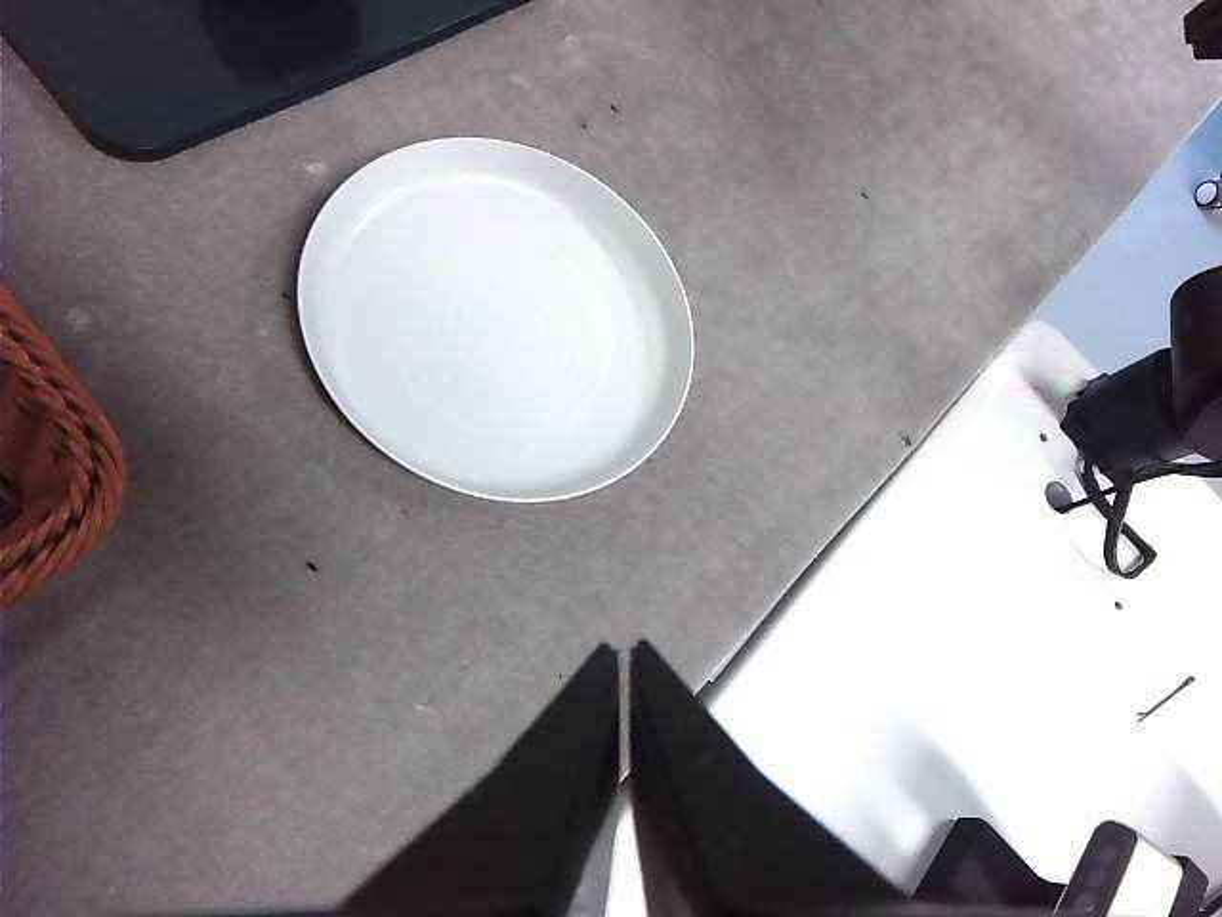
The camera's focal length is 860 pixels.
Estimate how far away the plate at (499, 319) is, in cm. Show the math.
Physical size ~ 18.8 cm
Opposite edges: (312, 228), (679, 411)
Apparent size = sqrt((679 - 312)**2 + (411 - 228)**2) = 410 px
Distance = focal length * physical size / apparent size = 860 * 18.8 / 410 = 39.4 cm
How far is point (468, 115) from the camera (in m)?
0.454
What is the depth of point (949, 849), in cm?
41.5
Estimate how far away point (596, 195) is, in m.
0.448
